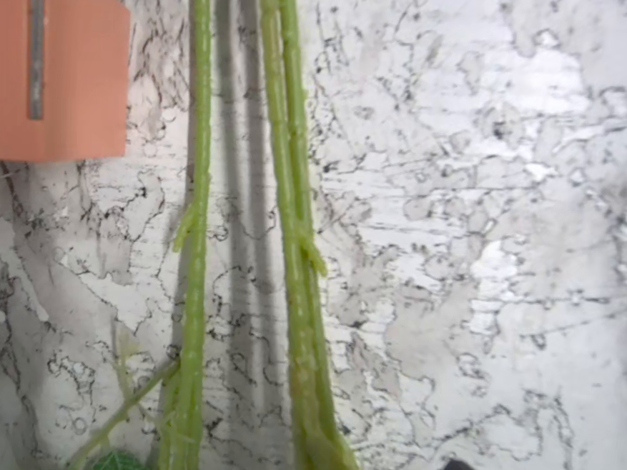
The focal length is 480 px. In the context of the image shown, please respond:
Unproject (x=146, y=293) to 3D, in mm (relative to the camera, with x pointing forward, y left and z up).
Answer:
(151, 55, -18)

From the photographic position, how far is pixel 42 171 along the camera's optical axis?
141 mm

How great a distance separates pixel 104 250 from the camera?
147 millimetres

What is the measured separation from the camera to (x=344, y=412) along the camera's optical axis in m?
0.163

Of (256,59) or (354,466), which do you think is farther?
(354,466)

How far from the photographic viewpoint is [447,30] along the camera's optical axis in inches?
5.76

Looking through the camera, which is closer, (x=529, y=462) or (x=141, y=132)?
(x=141, y=132)

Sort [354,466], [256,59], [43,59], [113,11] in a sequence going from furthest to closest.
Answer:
[354,466] > [256,59] > [113,11] > [43,59]

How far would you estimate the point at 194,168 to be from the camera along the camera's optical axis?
140mm

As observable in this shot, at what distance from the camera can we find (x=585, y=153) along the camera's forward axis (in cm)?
15.6

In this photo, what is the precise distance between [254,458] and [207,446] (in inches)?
0.62

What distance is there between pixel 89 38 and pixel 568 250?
0.466 feet

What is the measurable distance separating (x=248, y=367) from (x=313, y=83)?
0.281ft

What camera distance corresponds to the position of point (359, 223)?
0.153 metres

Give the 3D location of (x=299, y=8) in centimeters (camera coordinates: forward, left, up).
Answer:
(14.1, 0.5, 6.2)

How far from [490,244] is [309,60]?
0.072 metres

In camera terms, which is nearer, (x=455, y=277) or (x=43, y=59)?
(x=43, y=59)

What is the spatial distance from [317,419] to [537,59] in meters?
0.116

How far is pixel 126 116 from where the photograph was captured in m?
0.139

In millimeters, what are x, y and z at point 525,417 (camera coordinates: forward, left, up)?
(167, -59, -51)

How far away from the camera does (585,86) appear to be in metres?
0.153

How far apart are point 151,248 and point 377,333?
0.074 meters

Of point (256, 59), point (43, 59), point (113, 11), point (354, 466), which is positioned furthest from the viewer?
point (354, 466)
